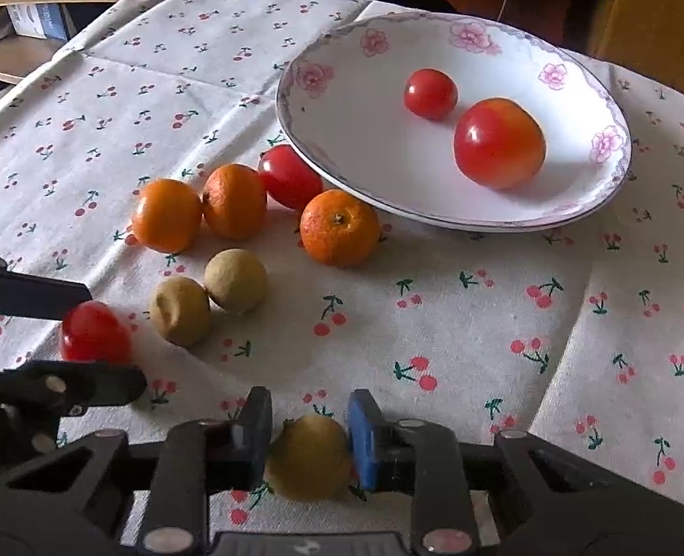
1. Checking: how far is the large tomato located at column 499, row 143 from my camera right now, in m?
In camera coordinates, the large tomato located at column 499, row 143 has a depth of 0.195 metres.
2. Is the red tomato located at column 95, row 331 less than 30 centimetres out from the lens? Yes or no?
Yes.
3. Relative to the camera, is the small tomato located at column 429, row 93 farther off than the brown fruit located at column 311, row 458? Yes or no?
Yes.
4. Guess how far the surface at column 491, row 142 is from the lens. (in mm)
The surface at column 491, row 142 has a depth from the camera of 197 millimetres.
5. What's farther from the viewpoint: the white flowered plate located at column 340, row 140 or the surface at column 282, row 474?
Of the white flowered plate located at column 340, row 140 and the surface at column 282, row 474, the camera is farther from the white flowered plate located at column 340, row 140.
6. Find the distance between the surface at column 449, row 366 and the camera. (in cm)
From the lens, the surface at column 449, row 366 is about 17.7 centimetres away.
